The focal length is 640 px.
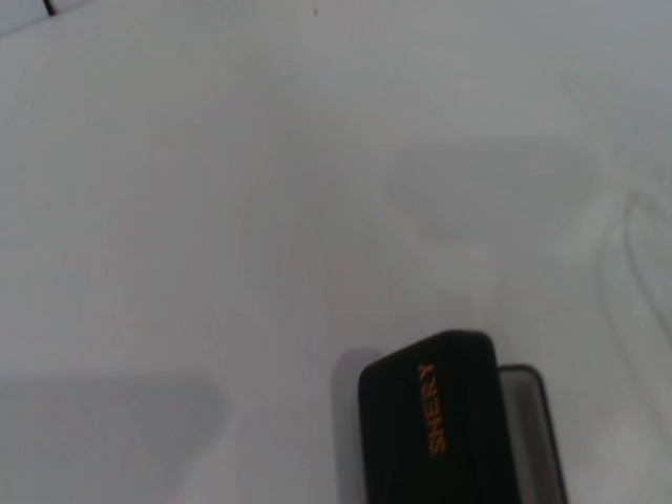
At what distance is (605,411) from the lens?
0.920 feet

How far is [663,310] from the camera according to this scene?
0.30 metres

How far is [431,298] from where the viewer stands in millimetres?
297

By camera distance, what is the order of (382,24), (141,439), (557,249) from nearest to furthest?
(141,439) → (557,249) → (382,24)

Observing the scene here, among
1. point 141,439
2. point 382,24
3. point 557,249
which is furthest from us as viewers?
point 382,24

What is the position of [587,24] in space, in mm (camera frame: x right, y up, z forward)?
(149, 133, 372)

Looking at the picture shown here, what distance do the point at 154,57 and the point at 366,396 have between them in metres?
0.21

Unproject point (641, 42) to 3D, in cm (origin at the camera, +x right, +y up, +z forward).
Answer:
(17.8, 12.1, 36.9)

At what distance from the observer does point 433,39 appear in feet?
1.18

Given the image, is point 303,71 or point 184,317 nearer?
point 184,317

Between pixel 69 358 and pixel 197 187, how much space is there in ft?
0.32

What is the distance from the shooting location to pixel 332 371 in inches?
11.08

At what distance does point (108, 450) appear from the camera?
0.26 m

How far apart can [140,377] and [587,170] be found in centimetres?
24.0

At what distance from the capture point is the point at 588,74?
0.36m

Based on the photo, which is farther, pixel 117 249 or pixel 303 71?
pixel 303 71

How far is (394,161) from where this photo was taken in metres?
0.33

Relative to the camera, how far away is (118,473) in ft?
0.86

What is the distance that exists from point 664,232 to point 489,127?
10.0cm

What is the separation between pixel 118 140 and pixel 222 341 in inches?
4.68

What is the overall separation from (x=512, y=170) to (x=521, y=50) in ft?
0.26

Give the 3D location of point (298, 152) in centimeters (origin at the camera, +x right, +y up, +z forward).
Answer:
(-1.5, 5.2, 32.5)

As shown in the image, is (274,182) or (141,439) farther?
(274,182)
